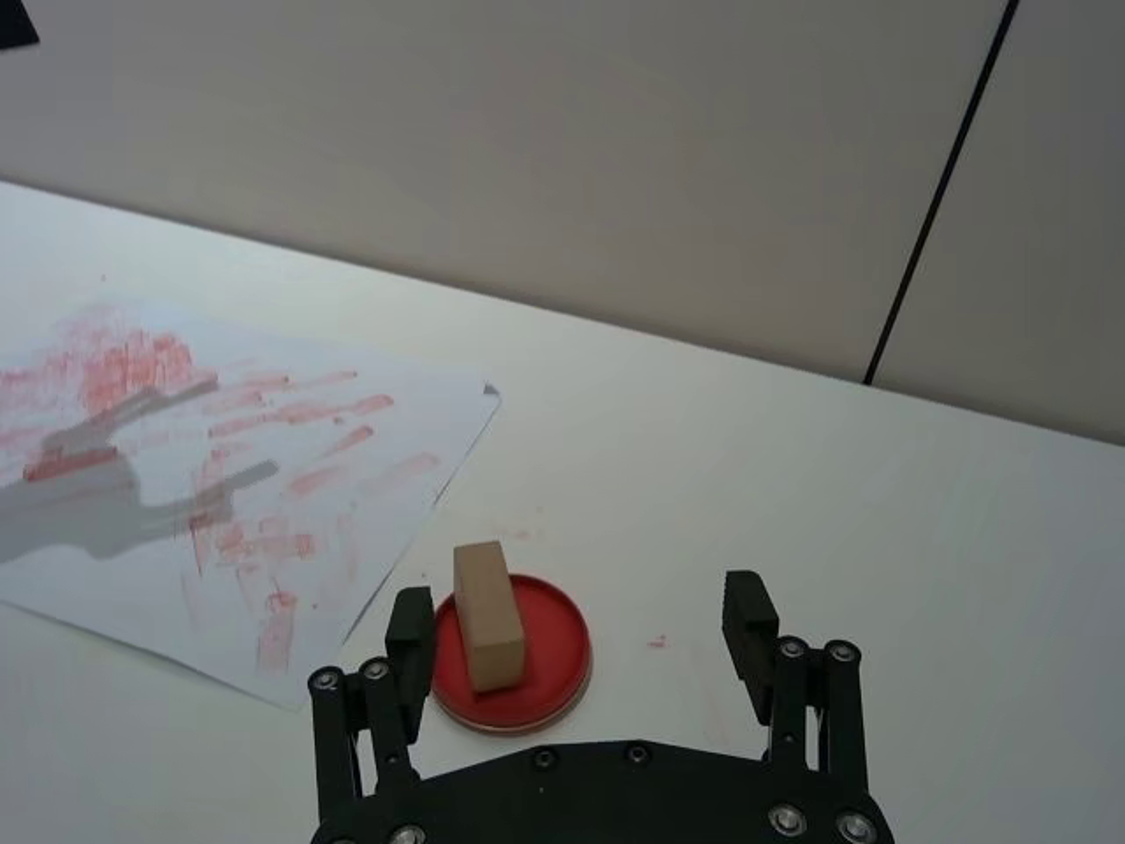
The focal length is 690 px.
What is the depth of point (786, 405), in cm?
39.8
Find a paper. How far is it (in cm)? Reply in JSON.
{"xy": [213, 475], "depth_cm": 34.2}
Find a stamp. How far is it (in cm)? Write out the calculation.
Location: (486, 612)
Edge pixels: (475, 544), (502, 688)
Size in pixels = √((502 - 475)² + (688 - 544)²) = 147 px
Physical size ≈ 5.2 cm
Distance from the camera = focal length × physical size / size in pixels = 690 × 5.2 / 147 = 24.4 cm
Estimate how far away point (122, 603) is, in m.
0.285
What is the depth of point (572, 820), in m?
0.099
